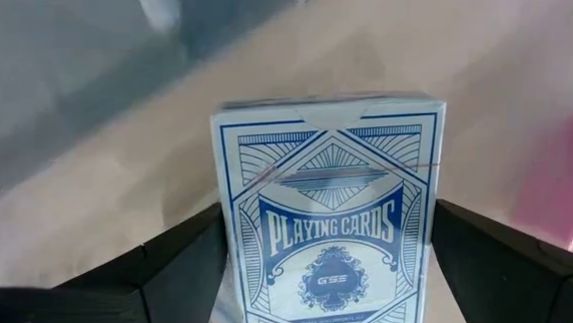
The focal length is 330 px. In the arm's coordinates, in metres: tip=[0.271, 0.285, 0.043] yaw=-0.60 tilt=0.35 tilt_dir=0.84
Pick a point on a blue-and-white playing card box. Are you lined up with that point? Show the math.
Blue-and-white playing card box: at (329, 226)
Where the gripper would land: (337, 218)
Offset right in the image ~ -0.004 m
Offset up in the image ~ 0.001 m
Image right, in the arm's axes = (cos(yaw), sin(yaw)) = (cos(-0.60), sin(-0.60)) = (0.825, -0.565)
Image up, in the arm's axes = (-sin(yaw), cos(yaw)) = (0.565, 0.825)
Move = offset right * image right + offset up * image up = -0.004 * (0.825, -0.565) + 0.001 * (0.565, 0.825) = (-0.003, 0.003) m
New position = tip + move = (0.271, 0.285) + (-0.003, 0.003) = (0.268, 0.288) m
Length of the move = sqrt((-0.003)**2 + 0.003**2) = 0.004 m
Lined up (within 0.02 m)? 0.004 < 0.02, so yes
